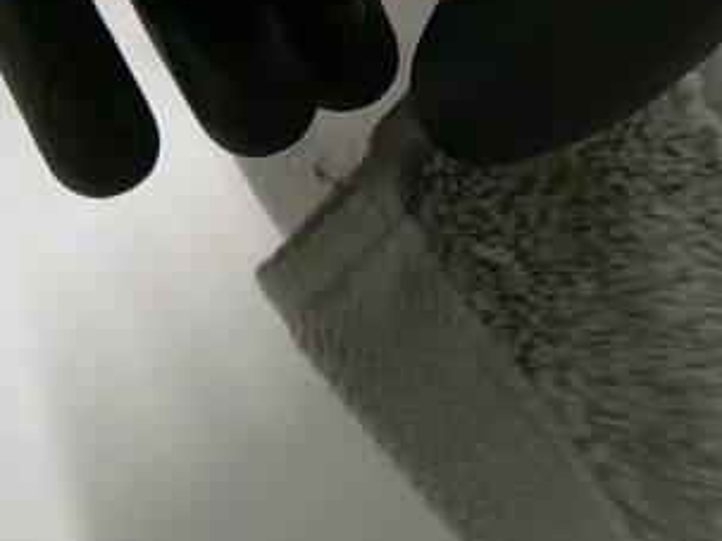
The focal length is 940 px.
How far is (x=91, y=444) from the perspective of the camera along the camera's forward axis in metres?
0.290

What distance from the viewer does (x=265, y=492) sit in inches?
10.16

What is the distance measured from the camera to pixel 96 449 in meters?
0.288

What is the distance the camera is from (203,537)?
255 millimetres
